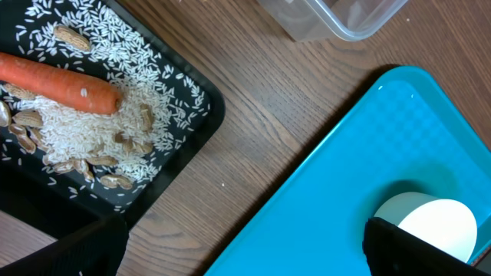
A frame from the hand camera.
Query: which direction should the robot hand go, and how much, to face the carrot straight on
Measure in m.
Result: 0.146 left and 0.025 up
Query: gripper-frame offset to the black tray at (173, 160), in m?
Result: 0.073 left, 0.057 down and 0.144 forward
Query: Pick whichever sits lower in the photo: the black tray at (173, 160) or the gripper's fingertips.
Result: the gripper's fingertips
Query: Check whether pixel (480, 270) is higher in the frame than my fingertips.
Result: no
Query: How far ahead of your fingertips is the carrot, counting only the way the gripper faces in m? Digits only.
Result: 0.124
